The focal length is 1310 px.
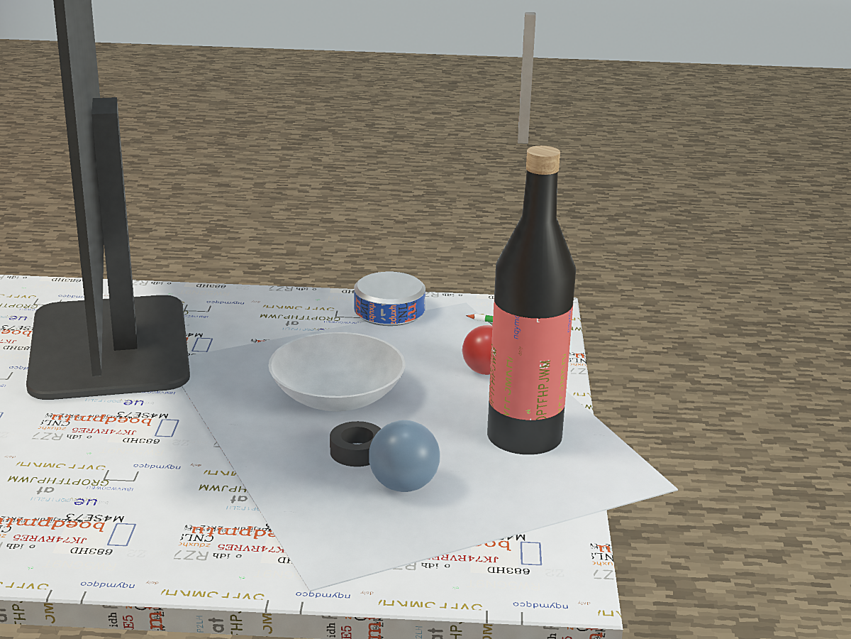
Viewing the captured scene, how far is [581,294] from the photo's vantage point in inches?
142.18

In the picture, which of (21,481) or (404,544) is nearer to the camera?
(404,544)

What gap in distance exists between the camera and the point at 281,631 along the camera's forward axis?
1080 millimetres

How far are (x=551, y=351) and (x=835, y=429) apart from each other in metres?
1.95

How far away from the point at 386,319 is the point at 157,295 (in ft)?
0.96

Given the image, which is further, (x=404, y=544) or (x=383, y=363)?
(x=383, y=363)

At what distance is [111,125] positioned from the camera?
1.33 m

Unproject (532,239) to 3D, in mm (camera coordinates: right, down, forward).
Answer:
(98, -73, 1205)

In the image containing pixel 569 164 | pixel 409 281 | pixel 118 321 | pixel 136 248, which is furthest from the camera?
pixel 569 164

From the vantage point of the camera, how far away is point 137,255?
3.77 meters

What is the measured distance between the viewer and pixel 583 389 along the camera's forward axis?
141.2 cm

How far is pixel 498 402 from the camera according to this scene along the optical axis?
1.28m

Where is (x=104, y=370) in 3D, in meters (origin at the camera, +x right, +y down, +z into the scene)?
(-0.344, 0.054, 1.402)

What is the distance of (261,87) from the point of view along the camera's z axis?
208.02 inches

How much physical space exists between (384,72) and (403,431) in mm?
4470

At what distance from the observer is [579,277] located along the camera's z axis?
12.165 ft

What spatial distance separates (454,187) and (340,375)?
2962mm
